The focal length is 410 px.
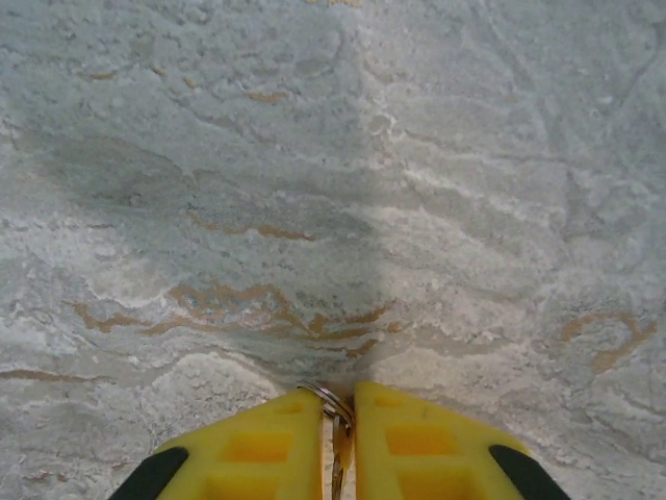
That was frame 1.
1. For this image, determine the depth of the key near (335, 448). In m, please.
0.097 m
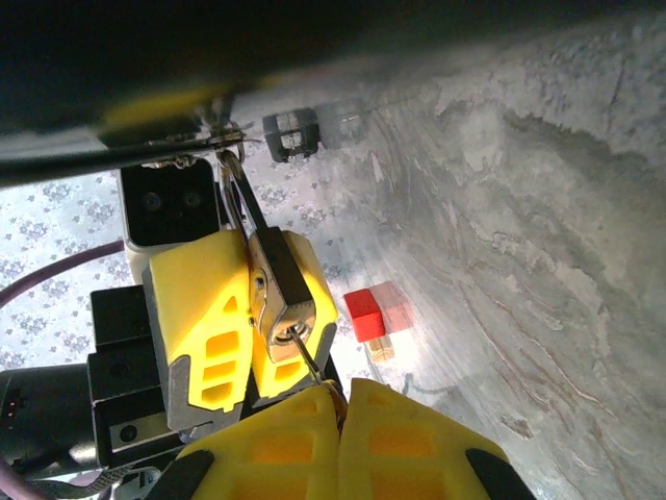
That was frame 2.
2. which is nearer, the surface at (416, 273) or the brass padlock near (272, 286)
the brass padlock near (272, 286)
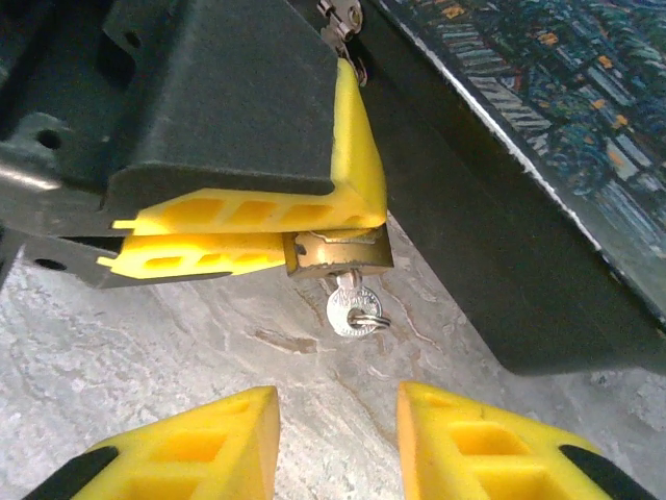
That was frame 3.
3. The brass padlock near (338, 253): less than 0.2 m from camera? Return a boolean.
true
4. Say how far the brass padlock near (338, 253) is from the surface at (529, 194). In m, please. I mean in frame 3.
0.045 m
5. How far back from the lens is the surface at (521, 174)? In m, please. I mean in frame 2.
0.087 m
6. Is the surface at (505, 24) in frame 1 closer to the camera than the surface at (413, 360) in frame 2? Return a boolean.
true
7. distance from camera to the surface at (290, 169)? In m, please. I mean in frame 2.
0.791 m
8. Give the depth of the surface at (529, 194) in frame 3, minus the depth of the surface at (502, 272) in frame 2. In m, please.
-0.026 m
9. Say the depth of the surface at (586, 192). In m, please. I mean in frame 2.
0.069 m
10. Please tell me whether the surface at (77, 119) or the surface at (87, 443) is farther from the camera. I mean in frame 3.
the surface at (87, 443)
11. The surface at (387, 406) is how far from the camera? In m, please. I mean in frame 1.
0.080 m
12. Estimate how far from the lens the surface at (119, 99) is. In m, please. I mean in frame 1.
0.085 m
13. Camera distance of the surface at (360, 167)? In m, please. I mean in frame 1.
0.082 m
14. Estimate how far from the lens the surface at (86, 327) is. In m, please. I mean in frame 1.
0.099 m
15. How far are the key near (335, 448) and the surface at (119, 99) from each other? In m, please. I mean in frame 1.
0.093 m
